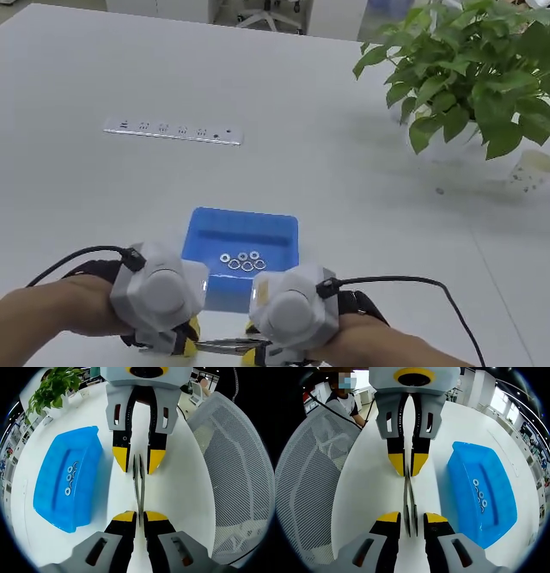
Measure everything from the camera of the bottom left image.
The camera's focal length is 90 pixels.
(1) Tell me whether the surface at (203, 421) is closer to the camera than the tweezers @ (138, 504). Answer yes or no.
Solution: No
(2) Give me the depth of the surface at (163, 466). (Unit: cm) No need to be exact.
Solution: That's 16 centimeters.
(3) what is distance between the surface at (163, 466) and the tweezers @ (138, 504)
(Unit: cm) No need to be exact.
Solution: roughly 8 centimeters
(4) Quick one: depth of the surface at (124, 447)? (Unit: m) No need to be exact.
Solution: Approximately 0.11 meters.
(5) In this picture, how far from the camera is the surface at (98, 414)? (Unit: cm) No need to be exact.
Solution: Somewhere near 24 centimeters.
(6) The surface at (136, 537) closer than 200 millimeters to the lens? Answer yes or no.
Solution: Yes
